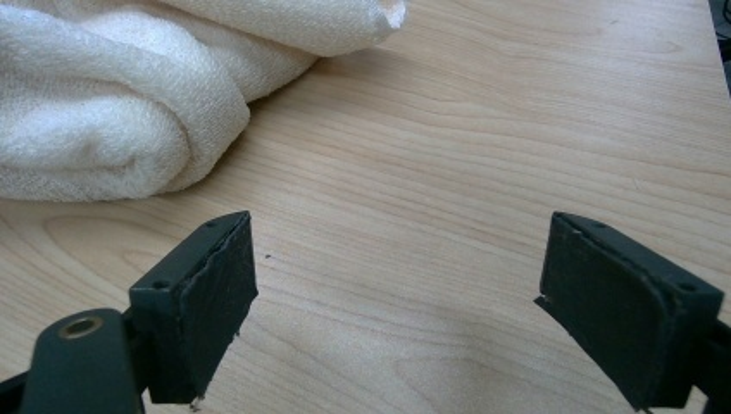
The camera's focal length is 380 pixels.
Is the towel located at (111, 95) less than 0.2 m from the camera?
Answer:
yes
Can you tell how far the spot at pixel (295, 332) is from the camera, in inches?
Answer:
The depth is 4.9 in.
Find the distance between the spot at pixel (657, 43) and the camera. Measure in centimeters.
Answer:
The spot at pixel (657, 43) sits about 21.3 cm away.
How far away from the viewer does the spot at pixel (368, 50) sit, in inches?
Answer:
8.2 in from the camera.
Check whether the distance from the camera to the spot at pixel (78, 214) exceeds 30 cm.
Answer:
no
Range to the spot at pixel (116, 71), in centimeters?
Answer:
About 12.4 cm from the camera.
